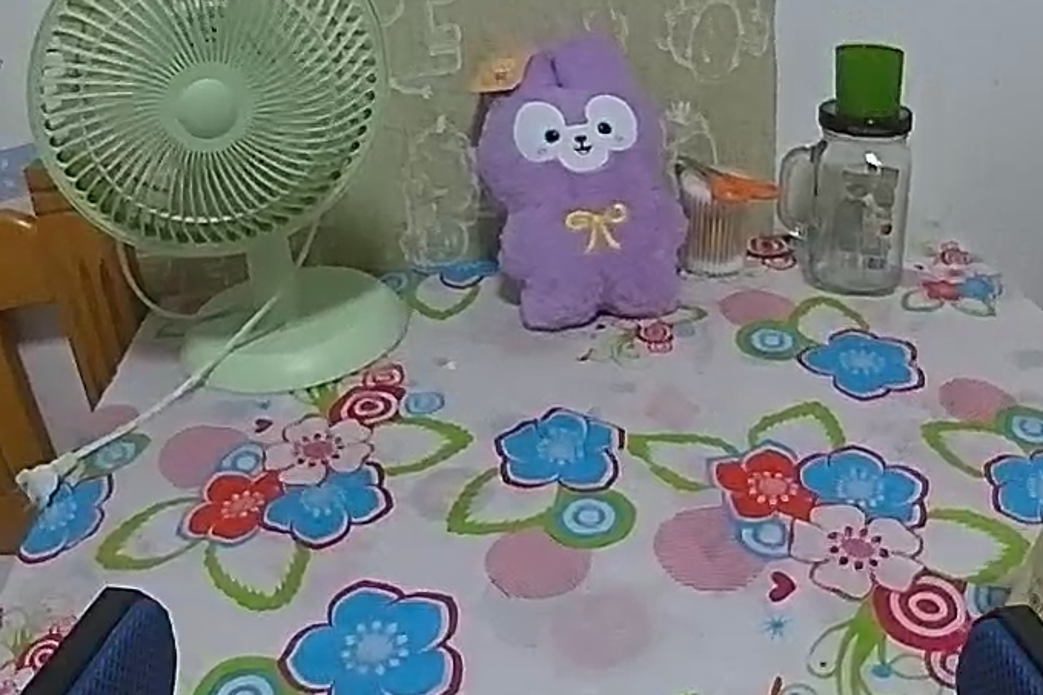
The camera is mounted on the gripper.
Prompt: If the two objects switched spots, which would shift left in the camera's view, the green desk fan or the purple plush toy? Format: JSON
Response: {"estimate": "the purple plush toy"}

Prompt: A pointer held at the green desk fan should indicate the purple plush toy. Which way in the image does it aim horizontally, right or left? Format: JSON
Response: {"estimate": "right"}

